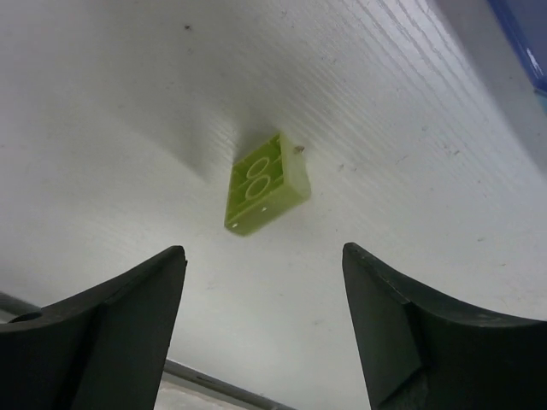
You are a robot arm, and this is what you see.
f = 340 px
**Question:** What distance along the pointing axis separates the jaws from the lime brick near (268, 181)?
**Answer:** Roughly 0.5 inches.

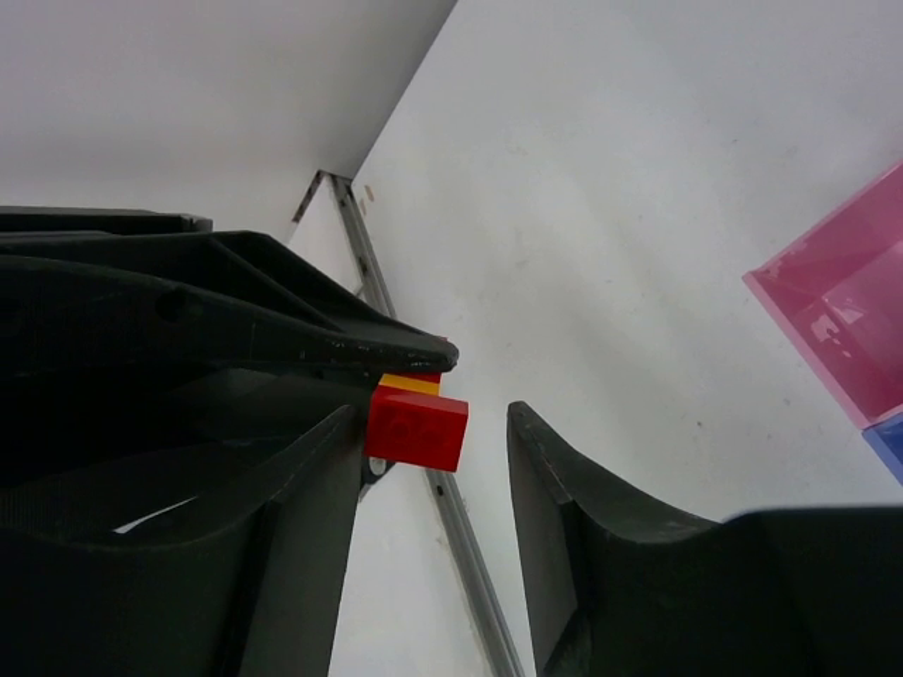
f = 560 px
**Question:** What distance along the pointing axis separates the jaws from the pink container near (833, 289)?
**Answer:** Roughly 4.3 inches.

